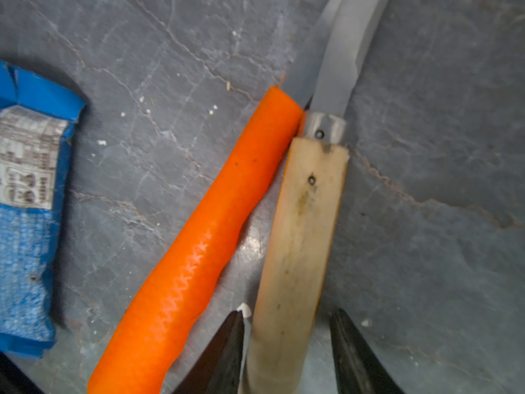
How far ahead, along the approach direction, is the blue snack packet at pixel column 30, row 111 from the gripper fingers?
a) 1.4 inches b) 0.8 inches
a
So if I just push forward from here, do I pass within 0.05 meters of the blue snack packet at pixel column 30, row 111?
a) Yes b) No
b
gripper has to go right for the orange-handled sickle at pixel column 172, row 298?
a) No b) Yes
a
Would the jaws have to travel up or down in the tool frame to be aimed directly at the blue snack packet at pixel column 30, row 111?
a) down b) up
b
